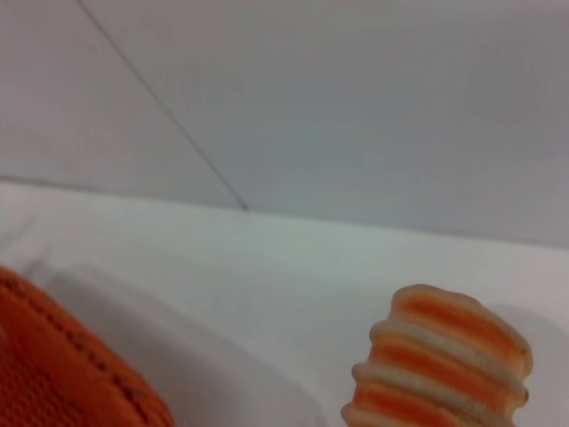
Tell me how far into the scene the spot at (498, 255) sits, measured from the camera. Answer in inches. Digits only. 10.8
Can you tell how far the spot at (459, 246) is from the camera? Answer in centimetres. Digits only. 28.4
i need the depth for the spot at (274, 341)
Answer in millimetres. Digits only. 288
